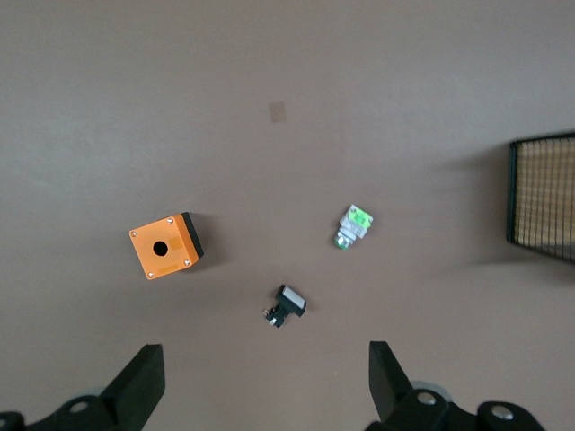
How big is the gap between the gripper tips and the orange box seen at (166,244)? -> 369 millimeters
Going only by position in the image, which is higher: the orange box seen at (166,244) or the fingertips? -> the orange box seen at (166,244)
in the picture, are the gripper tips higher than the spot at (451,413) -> yes
